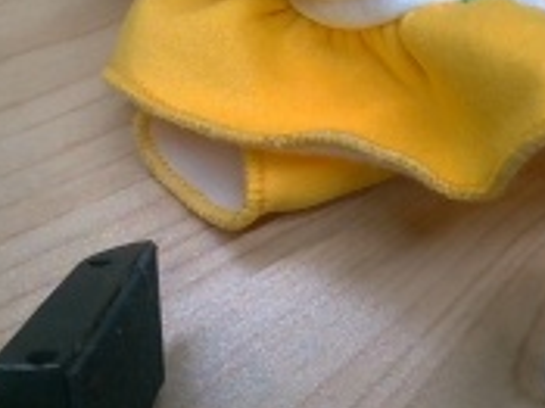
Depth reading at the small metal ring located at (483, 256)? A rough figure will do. I can't spot any small metal ring.
Could you check if the doubled yellow hem located at (397, 116) is closer to the camera than 60 mm? True or false? False
